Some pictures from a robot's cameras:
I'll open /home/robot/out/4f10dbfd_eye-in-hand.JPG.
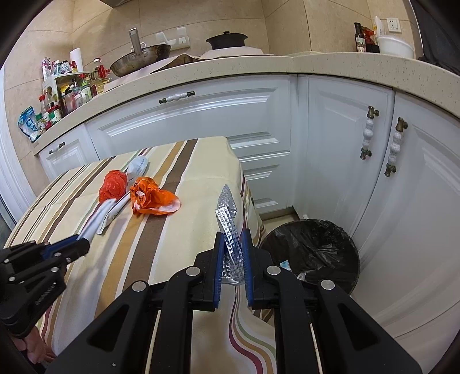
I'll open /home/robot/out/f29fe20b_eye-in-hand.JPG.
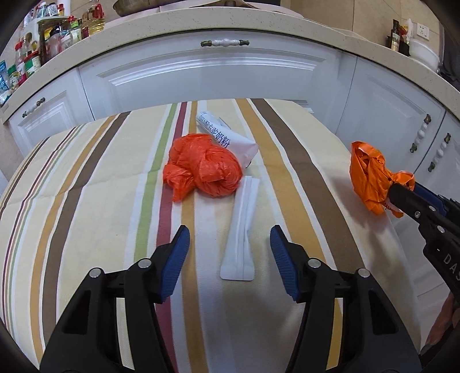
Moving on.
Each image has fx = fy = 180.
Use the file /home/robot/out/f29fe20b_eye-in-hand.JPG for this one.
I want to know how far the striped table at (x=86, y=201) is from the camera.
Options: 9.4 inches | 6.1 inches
6.1 inches
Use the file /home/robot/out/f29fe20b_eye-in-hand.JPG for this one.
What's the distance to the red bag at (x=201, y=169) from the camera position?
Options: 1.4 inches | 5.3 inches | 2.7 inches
5.3 inches
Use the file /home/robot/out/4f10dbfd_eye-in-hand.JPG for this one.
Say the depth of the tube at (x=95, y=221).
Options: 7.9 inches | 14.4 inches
7.9 inches
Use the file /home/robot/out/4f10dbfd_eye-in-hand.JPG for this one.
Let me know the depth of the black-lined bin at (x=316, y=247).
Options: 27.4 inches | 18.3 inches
18.3 inches
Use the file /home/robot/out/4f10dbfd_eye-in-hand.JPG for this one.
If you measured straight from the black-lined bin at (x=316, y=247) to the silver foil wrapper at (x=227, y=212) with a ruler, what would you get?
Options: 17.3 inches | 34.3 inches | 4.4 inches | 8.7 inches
17.3 inches
